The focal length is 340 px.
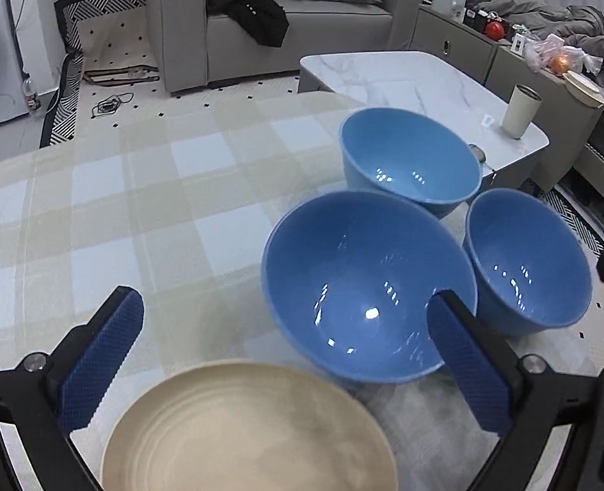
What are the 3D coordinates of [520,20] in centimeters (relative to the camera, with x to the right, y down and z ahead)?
(170.0, -158.6, 173.1)

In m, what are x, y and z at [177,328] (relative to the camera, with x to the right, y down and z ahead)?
(-0.134, 0.094, 0.349)

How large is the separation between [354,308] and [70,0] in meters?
2.798

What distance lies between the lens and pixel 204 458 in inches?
10.39

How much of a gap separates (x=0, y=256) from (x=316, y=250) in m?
0.450

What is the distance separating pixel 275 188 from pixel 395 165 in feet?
0.639

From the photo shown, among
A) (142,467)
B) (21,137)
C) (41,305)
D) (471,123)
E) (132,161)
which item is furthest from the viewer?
(21,137)

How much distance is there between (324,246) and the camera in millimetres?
380

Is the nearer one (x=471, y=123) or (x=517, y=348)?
(x=517, y=348)

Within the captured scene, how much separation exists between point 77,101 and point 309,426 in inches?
83.07

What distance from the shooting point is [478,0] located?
6.109 feet

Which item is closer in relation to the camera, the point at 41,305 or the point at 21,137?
the point at 41,305

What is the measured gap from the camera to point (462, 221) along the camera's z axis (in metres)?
0.517

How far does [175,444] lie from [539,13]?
313.4cm

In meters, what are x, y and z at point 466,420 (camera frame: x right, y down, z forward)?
(0.194, 0.213, 0.329)

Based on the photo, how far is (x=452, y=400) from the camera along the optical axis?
34.4 centimetres

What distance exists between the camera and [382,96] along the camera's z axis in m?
0.980

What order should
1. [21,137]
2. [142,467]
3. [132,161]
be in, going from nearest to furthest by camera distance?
[142,467], [132,161], [21,137]

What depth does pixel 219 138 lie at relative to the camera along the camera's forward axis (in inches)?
22.37

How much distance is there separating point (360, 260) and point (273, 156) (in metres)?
0.259

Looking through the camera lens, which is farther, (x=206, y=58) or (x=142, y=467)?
(x=206, y=58)

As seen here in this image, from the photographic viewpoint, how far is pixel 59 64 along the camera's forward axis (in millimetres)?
1598

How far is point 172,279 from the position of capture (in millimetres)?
384
